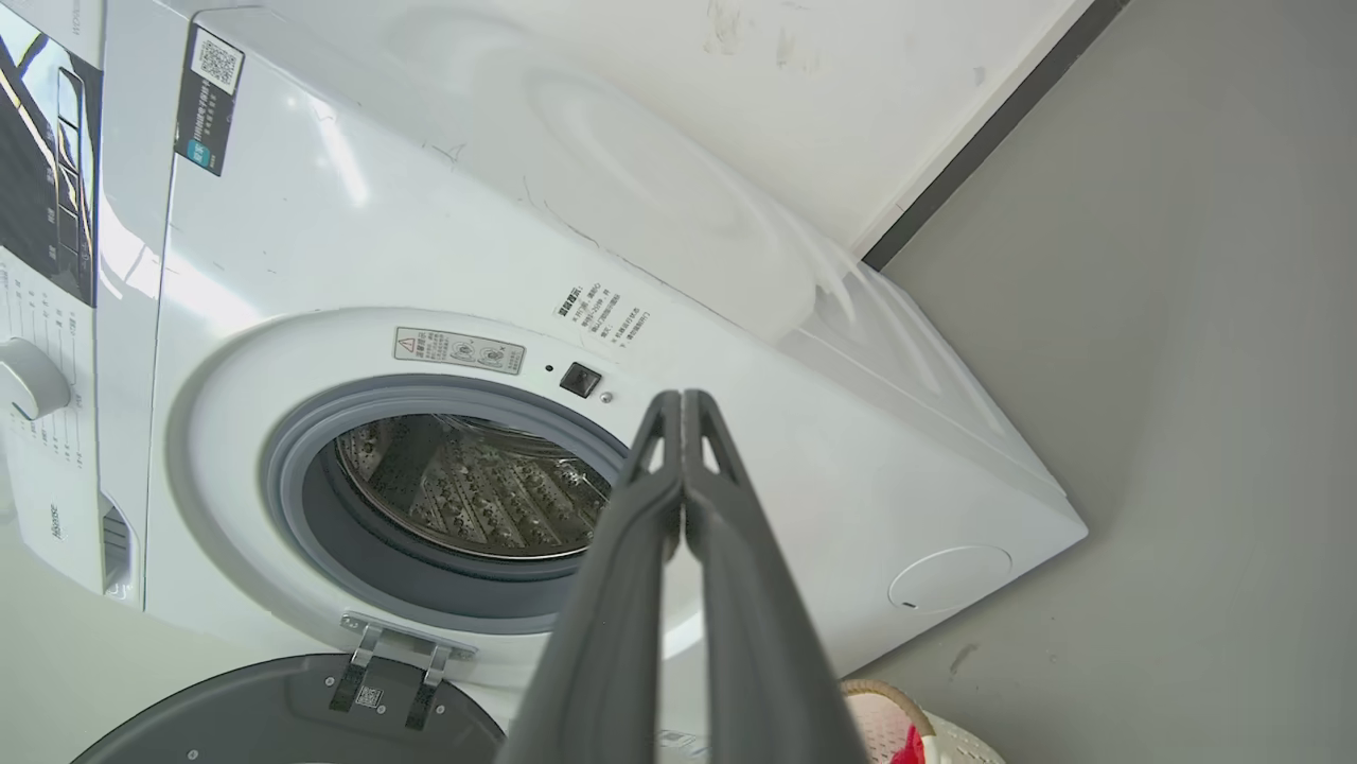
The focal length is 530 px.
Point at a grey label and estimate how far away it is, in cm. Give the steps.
Position in the image: (436, 346)
Opposite edges: (394, 341), (521, 358)
Apparent size = sqrt((521 - 394)^2 + (358 - 341)^2) = 128 px
Real size: about 8.3 cm
Depth = focal length * real size / apparent size = 530 * 8.3 / 128 = 34.4 cm
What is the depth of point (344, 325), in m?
0.332
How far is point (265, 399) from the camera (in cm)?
36.6
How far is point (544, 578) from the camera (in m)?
0.609
